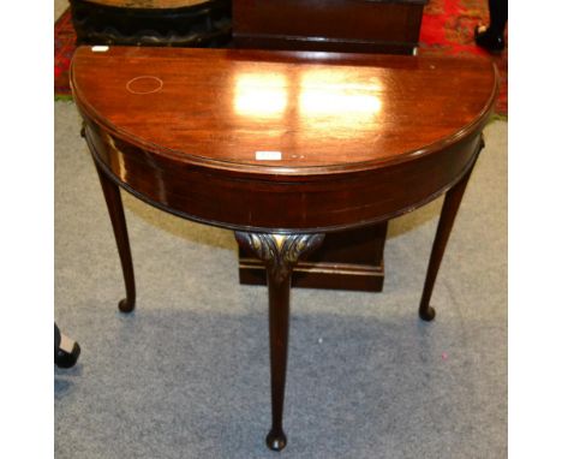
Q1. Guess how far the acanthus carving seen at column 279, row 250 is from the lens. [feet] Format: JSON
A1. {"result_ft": 5.8}

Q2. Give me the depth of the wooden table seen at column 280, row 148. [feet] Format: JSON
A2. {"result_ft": 5.6}

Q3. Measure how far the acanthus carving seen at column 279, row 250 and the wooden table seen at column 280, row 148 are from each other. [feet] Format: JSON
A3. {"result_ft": 0.7}

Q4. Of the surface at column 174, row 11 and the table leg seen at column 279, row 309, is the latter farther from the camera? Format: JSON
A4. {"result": false}

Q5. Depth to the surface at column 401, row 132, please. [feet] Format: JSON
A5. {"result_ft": 5.8}

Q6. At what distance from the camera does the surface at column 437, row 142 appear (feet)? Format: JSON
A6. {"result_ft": 5.7}

